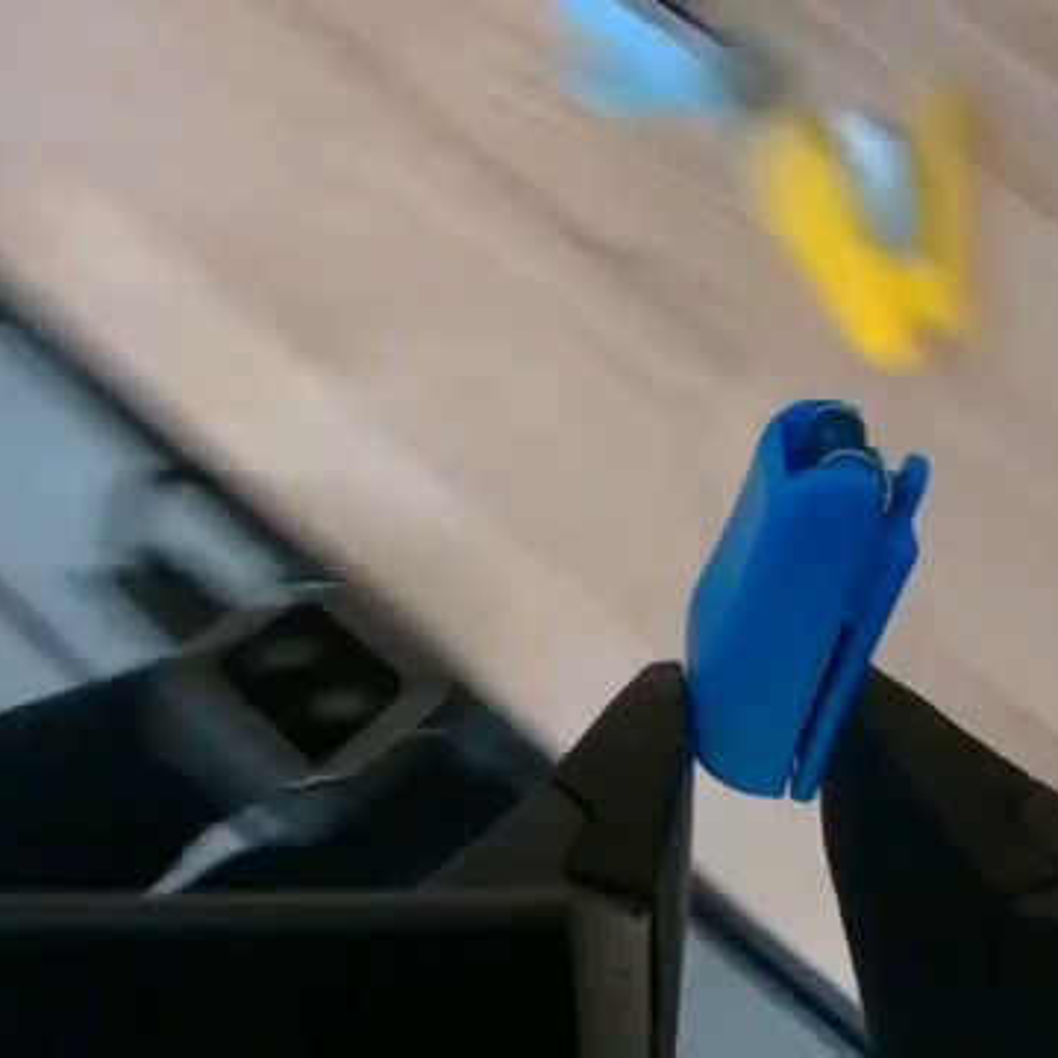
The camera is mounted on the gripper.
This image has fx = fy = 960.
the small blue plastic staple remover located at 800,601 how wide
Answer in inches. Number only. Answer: 0.7
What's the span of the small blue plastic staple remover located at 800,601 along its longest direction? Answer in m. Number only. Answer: 0.037
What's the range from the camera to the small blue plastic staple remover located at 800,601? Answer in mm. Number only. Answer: 87
